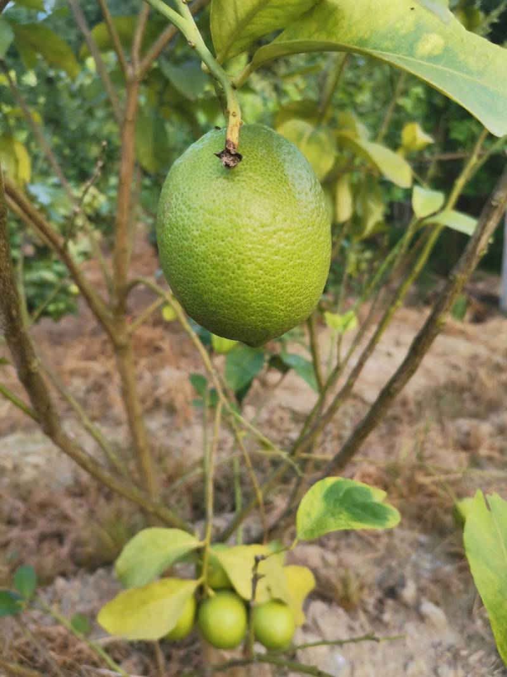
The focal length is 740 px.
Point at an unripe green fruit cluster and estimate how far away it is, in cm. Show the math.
Pixel: (234, 622)
Edges: (179, 618), (294, 625)
Size in pixels = √((294 - 179)² + (625 - 618)²) = 115 px
Real size ≈ 7.8 cm
Distance = focal length × real size / size in pixels = 740 × 7.8 / 115 = 50.2 cm
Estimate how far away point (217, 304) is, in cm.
30.9
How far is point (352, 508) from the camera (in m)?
0.366
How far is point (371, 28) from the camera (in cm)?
28.6
